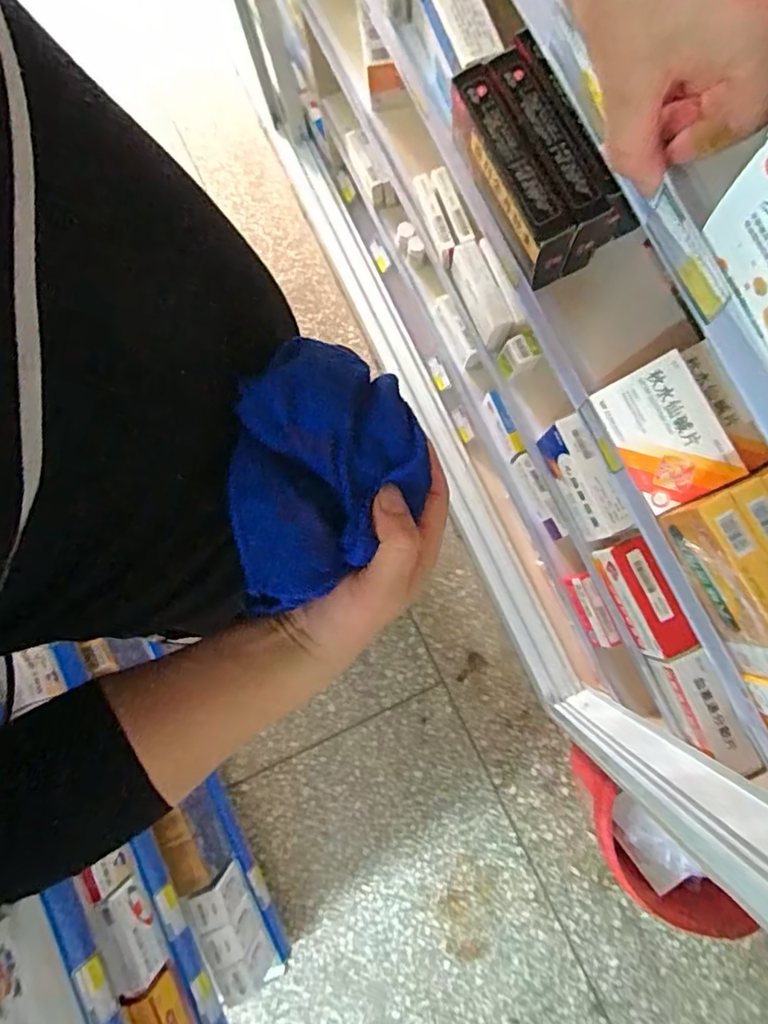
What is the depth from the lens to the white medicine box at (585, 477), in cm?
68.4
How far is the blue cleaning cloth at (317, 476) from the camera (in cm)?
30.8
